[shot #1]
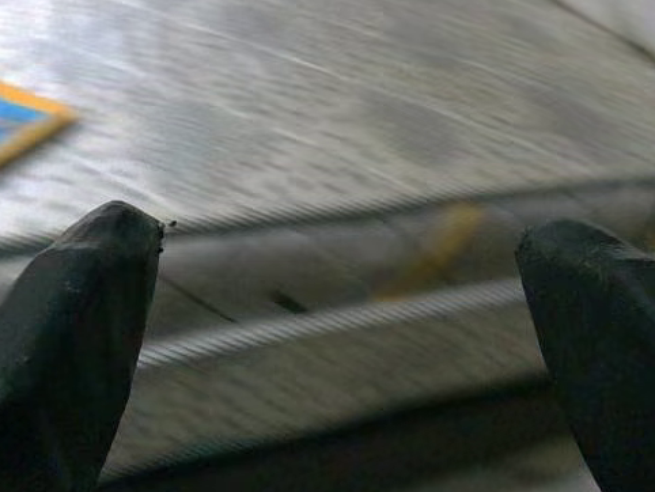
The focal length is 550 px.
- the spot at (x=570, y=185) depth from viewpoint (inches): 15.1
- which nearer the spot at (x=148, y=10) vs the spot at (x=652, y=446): spot at (x=652, y=446)
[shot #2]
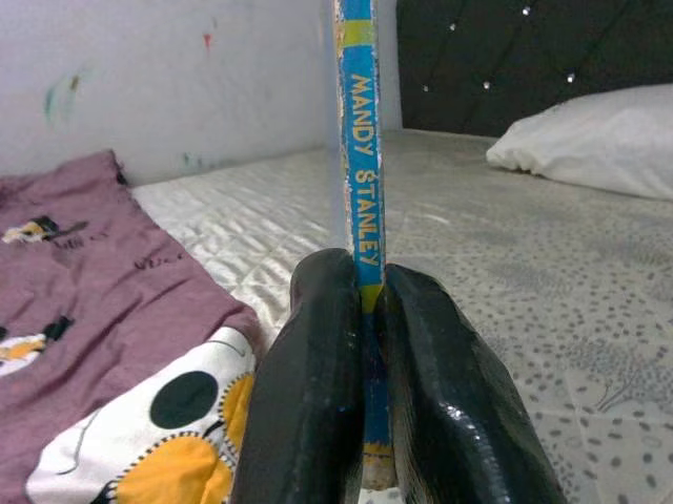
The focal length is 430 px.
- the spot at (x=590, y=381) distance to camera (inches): 14.2
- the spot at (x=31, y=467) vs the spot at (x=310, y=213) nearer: spot at (x=31, y=467)
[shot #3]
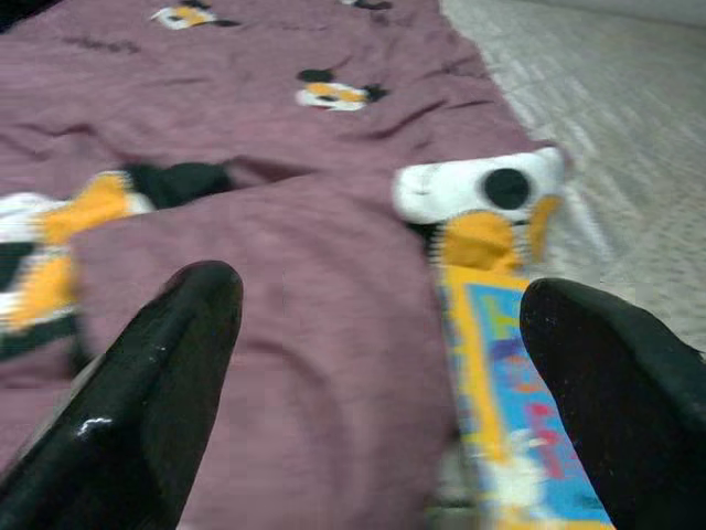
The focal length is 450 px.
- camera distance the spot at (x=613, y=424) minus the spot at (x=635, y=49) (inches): -37.4
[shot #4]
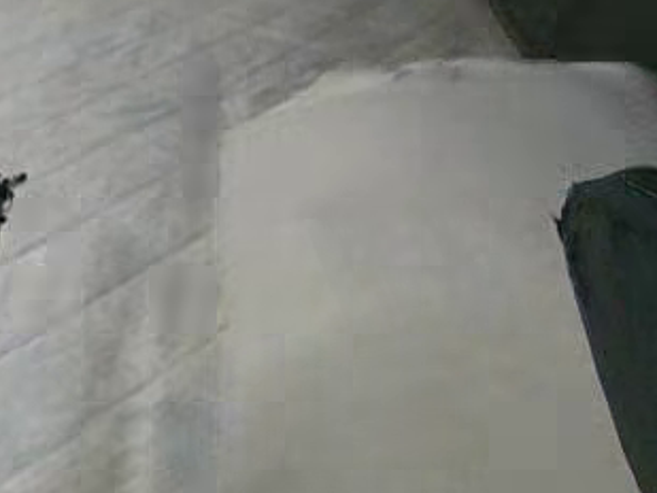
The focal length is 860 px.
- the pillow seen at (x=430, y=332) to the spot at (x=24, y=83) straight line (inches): 28.6
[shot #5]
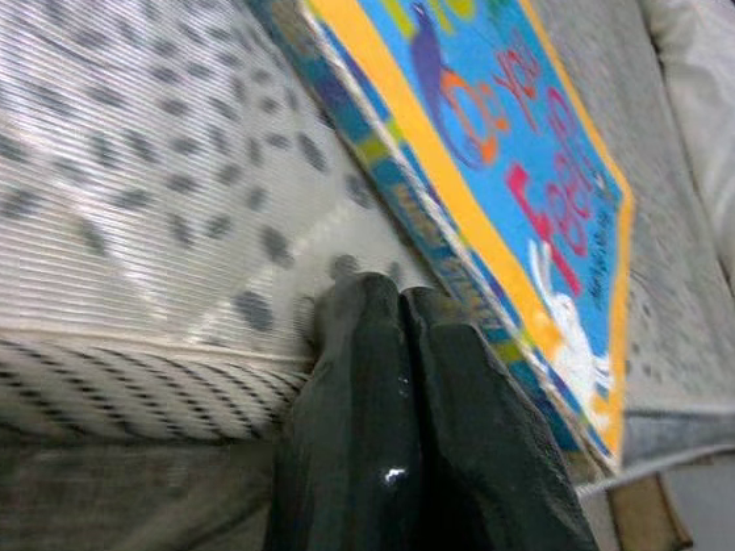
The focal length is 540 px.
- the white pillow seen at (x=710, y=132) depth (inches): 29.9
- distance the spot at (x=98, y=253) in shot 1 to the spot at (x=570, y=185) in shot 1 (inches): 14.6
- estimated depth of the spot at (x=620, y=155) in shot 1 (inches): 16.6
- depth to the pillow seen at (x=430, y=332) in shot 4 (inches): 15.4
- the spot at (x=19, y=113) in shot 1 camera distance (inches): 13.1
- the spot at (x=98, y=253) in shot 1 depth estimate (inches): 2.9
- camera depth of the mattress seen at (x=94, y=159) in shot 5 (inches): 3.1
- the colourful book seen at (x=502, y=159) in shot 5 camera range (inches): 6.4
